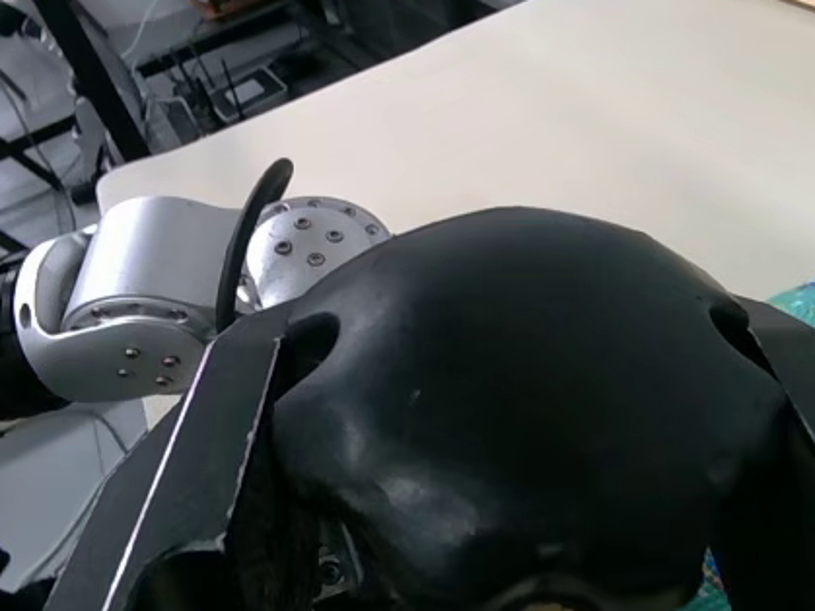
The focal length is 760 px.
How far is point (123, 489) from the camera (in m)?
0.06
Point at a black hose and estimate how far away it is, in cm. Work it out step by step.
Pixel: (271, 187)
Edge pixels: (214, 324), (280, 160)
Size in the image = sqrt((280 - 214)^2 + (324 - 160)^2) = 177 px
Physical size: about 6.3 cm
Distance from the camera = focal length * physical size / size in the image = 760 * 6.3 / 177 = 27.1 cm
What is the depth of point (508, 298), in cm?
6.7
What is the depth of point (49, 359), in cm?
25.9
